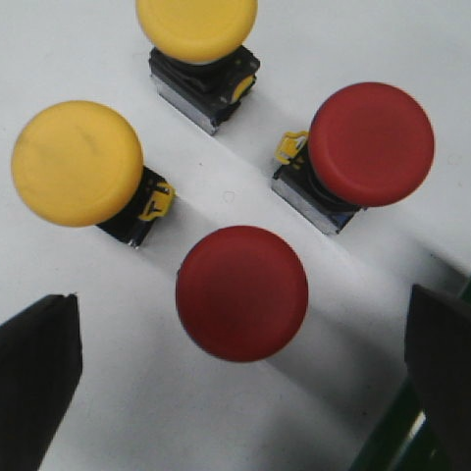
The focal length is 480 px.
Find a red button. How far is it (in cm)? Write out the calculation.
Position in the image: (240, 279)
Endpoints: (241, 226), (241, 360)
Apparent size = 360 − 226 = 134 px
Real size ≈ 3.8 cm
Distance from the camera = focal length × real size ÷ apparent size = 480 × 3.8 ÷ 134 = 13.6 cm
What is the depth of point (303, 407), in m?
0.204
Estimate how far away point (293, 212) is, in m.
0.219
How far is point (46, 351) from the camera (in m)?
0.088
